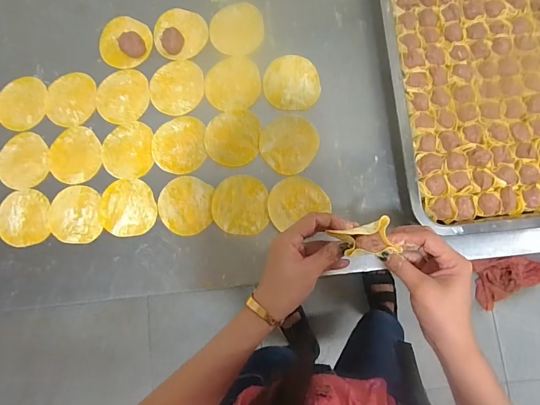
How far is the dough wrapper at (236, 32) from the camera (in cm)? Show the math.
Opposite edges: (209, 29), (264, 29)
Physical span ~ 8.4 cm
Apparent span = 264 - 209 = 55 px
Focal length ~ 350 px
Distance from the camera = focal length * physical span / apparent span = 350 * 8.4 / 55 = 53.5 cm
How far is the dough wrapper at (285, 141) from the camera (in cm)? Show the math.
Opposite edges: (290, 114), (290, 176)
Physical span ~ 8.7 cm
Apparent span = 176 - 114 = 62 px
Distance from the camera = focal length * physical span / apparent span = 350 * 8.7 / 62 = 49.1 cm
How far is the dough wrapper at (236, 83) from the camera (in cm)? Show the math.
Opposite edges: (204, 83), (261, 83)
Physical span ~ 8.2 cm
Apparent span = 261 - 204 = 57 px
Distance from the camera = focal length * physical span / apparent span = 350 * 8.2 / 57 = 50.4 cm
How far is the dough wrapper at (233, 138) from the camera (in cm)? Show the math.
Opposite edges: (233, 110), (233, 167)
Physical span ~ 8.1 cm
Apparent span = 167 - 110 = 57 px
Distance from the camera = focal length * physical span / apparent span = 350 * 8.1 / 57 = 49.7 cm
